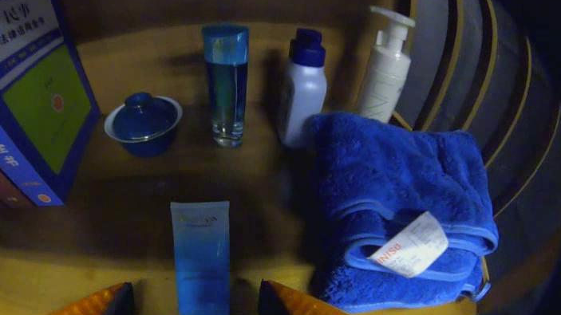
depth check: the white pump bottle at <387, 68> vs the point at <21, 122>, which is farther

The white pump bottle at <387, 68>

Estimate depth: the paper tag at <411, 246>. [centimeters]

12.5 centimeters

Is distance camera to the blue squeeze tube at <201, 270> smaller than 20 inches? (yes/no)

Yes

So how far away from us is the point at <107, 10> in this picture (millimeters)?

195 millimeters

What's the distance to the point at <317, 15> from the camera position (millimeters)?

258 millimeters

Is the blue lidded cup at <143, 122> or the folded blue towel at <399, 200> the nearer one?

The folded blue towel

